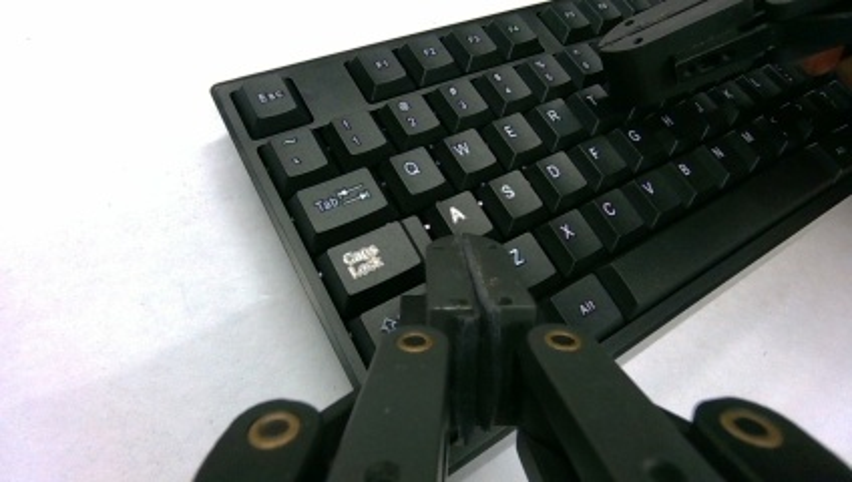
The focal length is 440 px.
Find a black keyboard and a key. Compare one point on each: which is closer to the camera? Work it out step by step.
Black keyboard: pixel (439, 133), depth ≈ 14.0 cm
Key: pixel (370, 266), depth ≈ 11.4 cm
Depths: 11.4 < 14.0
Answer: key
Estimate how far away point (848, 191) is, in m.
0.169
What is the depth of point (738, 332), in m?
0.149
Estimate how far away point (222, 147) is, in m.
0.145
